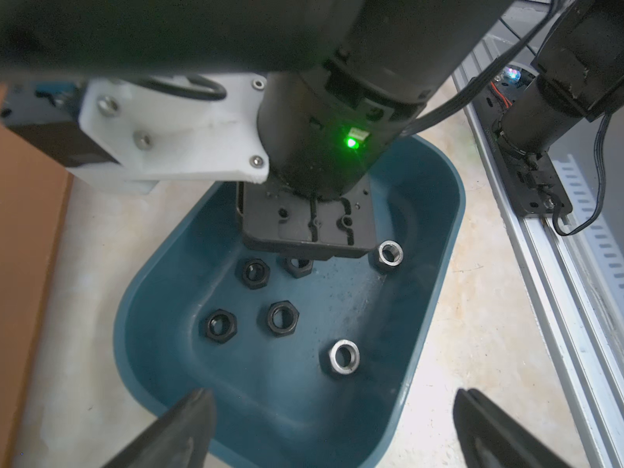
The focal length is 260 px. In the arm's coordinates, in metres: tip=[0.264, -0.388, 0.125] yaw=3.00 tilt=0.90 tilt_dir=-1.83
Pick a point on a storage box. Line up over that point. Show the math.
Storage box: pixel (266, 389)
Spot straight below the gripper: (305, 385)
Error right in the image ≈ -0.029 m
Error up in the image ≈ -0.002 m
Image right, in the arm's axes = (cos(yaw), sin(yaw)) = (cos(3.00), sin(3.00)) = (-0.990, 0.141)
Image up, in the arm's axes = (-sin(yaw), cos(yaw)) = (-0.141, -0.990)
Move = error right × image right + error up × image up = -0.029 × (-0.990, 0.141) + (-0.002) × (-0.141, -0.990) = (0.029, -0.002) m
New position = tip + move = (0.264, -0.388) + (0.029, -0.002) = (0.293, -0.390) m
Length of the move = √(0.029² + (-0.002)²) = 0.029 m
Lined up to begin with (within 0.02 m)? 0.029 ≥ 0.02, so no
